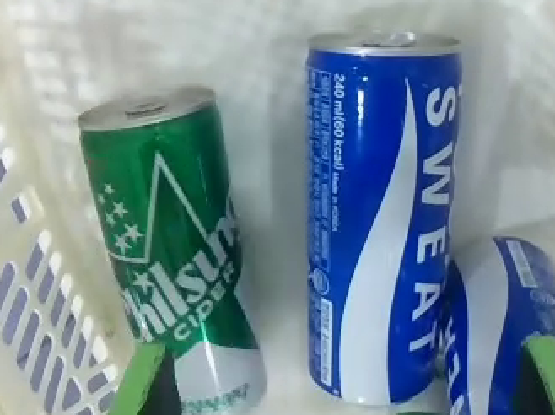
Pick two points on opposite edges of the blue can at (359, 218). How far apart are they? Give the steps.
Physical span ≈ 4.7 cm
Edges: (307, 217), (449, 221)
Apparent span = √((449 − 307)² + (221 − 217)²) = 142 px
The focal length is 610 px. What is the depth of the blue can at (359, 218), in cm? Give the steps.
Distance = focal length × physical span / apparent span = 610 × 4.7 / 142 = 20.2 cm
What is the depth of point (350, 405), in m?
0.284
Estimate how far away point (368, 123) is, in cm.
18.1
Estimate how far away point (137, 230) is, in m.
0.203
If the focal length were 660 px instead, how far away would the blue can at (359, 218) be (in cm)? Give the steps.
Distance = focal length × physical span / apparent span = 660 × 4.7 / 142 = 21.8 cm
